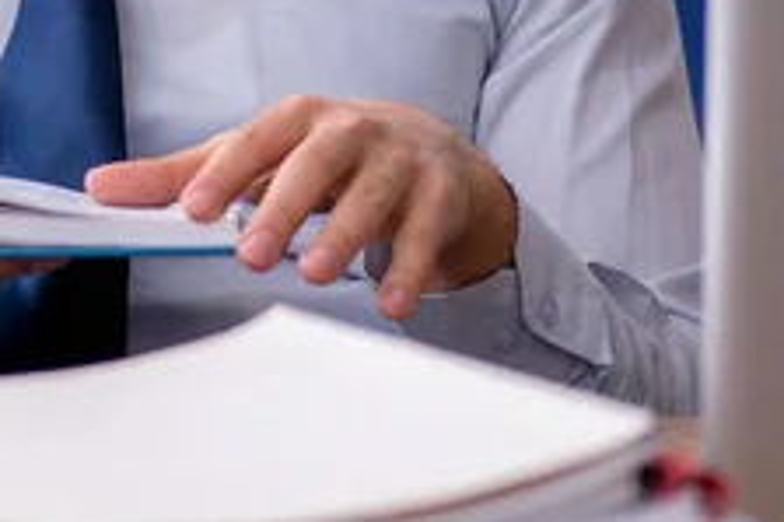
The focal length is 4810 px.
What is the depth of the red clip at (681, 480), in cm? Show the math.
Edges: (639, 473), (731, 500)
Real size ~ 3.0 cm
Size in the image = sqrt((731 - 639)**2 + (500 - 473)**2) = 96 px
Distance = focal length * real size / size in the image = 4810 * 3.0 / 96 = 150.3 cm
